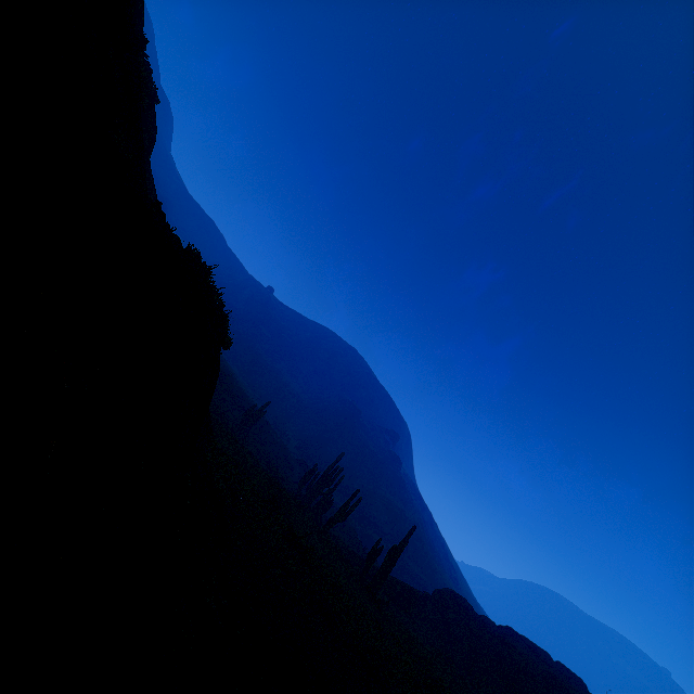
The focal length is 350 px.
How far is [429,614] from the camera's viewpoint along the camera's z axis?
25875 millimetres

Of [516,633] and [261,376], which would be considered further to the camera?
[261,376]

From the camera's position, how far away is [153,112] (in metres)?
12.9

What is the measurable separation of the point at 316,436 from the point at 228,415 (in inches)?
1240

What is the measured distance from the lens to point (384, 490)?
6519 centimetres

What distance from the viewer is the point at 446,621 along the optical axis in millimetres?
24594

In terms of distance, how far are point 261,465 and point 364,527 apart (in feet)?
111

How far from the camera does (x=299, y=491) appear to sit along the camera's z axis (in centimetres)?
3045

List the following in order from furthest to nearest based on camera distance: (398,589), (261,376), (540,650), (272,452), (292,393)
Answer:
1. (292,393)
2. (261,376)
3. (272,452)
4. (540,650)
5. (398,589)

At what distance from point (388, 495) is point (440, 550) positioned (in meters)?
21.9

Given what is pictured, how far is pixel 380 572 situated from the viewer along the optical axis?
16.9 meters

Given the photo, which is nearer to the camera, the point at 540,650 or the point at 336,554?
the point at 336,554

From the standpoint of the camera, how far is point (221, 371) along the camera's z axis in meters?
40.8

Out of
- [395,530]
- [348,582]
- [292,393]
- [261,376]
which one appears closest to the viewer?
[348,582]

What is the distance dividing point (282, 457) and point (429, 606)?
22917 mm

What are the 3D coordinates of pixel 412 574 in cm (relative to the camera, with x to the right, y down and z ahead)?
(971, 3361, 5134)

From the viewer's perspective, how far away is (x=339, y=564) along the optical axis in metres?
17.0

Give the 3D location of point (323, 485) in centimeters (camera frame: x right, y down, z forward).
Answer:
(-203, 1207, 3028)

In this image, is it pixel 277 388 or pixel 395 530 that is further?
pixel 277 388

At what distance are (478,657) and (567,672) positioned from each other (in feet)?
26.1

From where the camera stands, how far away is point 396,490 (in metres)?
69.2

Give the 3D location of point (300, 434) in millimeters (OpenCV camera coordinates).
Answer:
(-8558, 16210, 64438)

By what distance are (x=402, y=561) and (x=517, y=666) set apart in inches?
1348
